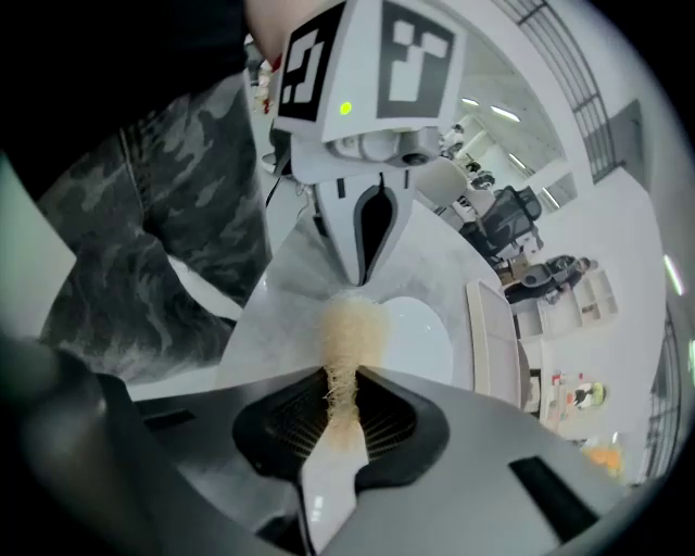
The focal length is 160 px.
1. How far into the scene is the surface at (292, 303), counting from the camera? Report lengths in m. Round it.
0.16
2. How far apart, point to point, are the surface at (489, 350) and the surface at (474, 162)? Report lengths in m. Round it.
4.78
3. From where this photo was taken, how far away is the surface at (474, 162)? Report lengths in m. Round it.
2.85
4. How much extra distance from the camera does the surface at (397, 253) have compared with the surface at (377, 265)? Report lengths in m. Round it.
0.10
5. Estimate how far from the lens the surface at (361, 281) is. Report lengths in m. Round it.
0.16
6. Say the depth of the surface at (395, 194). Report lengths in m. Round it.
0.12
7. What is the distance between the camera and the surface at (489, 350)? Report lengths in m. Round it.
0.27
